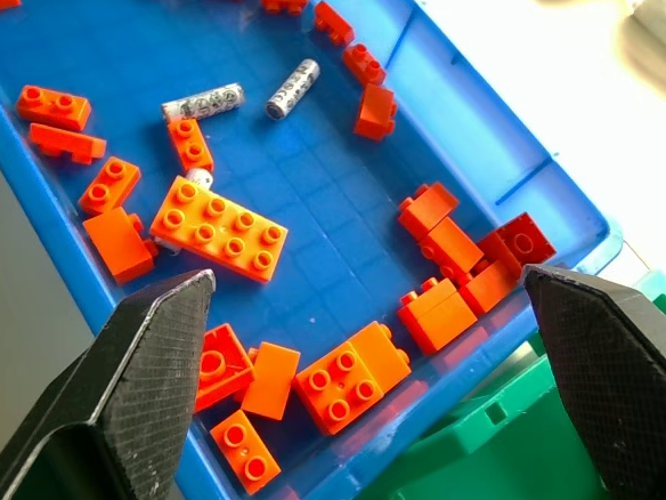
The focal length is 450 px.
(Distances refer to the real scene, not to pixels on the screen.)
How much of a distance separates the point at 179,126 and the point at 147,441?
0.644 feet

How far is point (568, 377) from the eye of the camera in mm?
85

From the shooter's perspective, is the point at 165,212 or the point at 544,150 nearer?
the point at 165,212

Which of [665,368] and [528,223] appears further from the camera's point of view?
[528,223]

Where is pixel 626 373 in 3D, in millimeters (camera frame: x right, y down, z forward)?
(44, 19, 67)

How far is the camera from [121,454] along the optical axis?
6.0cm

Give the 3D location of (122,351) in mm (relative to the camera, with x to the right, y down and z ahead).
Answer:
(-30, 15, 65)

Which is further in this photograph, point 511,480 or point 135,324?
point 511,480

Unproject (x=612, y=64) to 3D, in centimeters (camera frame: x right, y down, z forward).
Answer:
(23.6, -15.6, 37.3)

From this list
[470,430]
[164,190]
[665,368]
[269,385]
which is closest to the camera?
[665,368]

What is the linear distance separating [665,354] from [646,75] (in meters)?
0.418

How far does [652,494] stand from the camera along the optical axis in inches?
2.49

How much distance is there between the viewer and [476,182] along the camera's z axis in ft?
0.897

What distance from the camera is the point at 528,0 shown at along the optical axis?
0.380 m

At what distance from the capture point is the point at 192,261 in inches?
8.56

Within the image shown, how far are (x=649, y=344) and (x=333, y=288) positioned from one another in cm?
17.6

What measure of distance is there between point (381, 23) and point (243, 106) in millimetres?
102

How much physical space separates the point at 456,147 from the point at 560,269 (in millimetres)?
195

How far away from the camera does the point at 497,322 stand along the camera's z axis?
198 mm

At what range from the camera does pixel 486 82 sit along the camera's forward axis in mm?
244

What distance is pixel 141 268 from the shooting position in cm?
20.3

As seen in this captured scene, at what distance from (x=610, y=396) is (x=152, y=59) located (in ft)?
0.906

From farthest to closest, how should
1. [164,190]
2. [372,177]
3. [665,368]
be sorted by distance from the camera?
[372,177]
[164,190]
[665,368]
